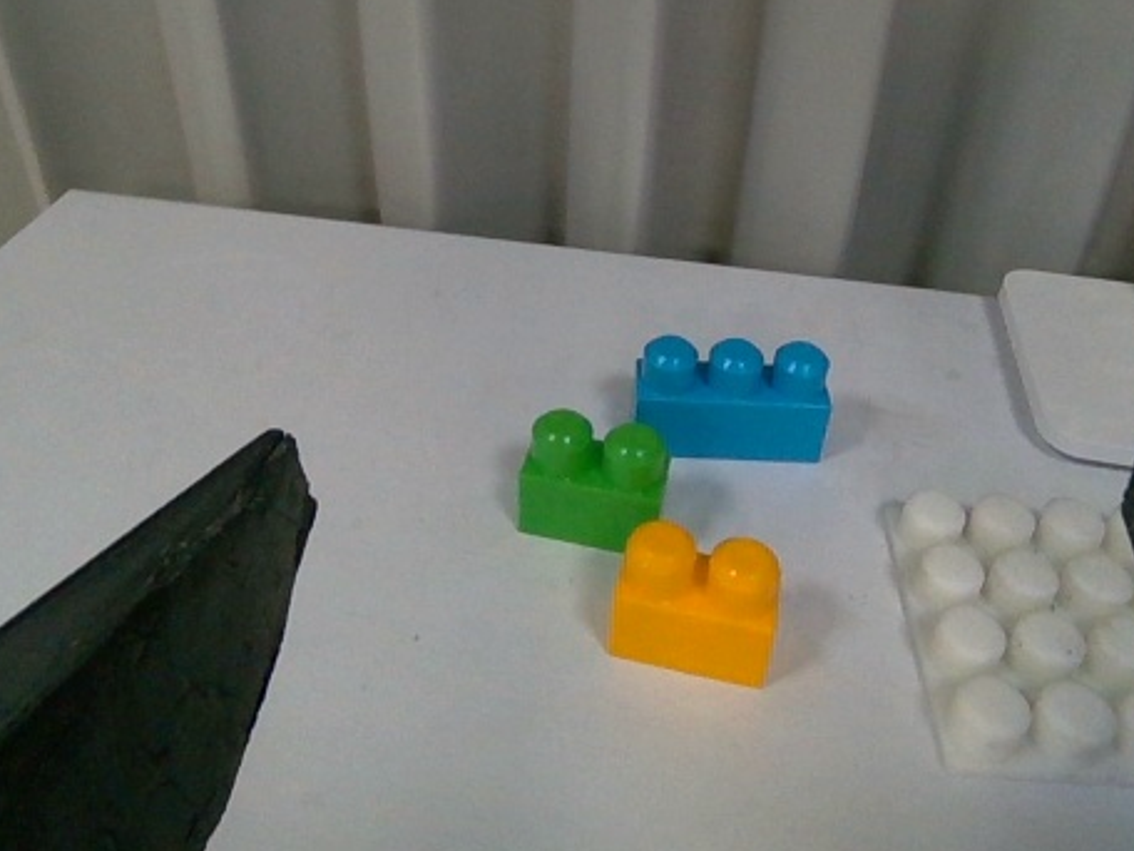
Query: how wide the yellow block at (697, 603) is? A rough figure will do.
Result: 0.06 meters.
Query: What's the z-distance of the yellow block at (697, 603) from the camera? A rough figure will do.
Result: 0.39 meters.
